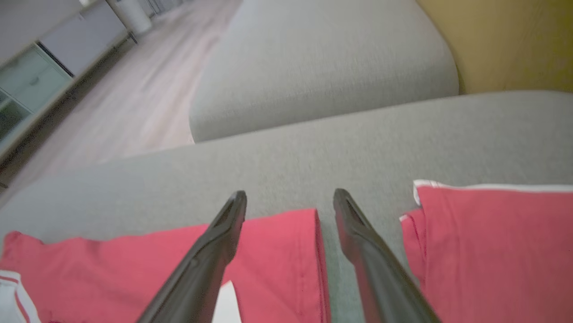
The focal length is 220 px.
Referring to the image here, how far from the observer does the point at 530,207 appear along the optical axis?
136 millimetres

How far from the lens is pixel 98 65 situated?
90.53 inches

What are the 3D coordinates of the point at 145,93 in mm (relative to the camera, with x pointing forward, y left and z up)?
(1485, 968, 586)

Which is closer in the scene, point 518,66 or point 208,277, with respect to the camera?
point 208,277

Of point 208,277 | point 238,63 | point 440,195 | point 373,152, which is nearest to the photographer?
point 208,277

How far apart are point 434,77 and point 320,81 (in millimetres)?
189

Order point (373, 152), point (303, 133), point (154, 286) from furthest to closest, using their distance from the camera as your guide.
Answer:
point (303, 133), point (373, 152), point (154, 286)

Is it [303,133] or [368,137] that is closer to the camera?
[368,137]

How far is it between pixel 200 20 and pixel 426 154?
104.78 inches

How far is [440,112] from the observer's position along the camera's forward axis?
25.8 cm

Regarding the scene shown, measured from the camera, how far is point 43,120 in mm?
1842

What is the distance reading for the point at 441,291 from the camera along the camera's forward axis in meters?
0.119

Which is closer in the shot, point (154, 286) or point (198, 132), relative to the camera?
point (154, 286)

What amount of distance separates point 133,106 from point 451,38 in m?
1.688

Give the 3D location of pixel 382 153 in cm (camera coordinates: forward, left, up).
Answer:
(23.4, -10.1, 2.7)

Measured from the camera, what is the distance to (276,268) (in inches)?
6.58

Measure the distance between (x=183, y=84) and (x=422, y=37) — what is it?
4.559 feet

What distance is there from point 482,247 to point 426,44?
392 millimetres

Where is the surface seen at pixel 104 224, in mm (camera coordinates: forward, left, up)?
(283, 240, -59)

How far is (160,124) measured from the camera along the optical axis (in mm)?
1182

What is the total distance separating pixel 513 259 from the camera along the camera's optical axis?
0.379ft

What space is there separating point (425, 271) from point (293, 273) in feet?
0.280

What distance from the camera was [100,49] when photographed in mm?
1965
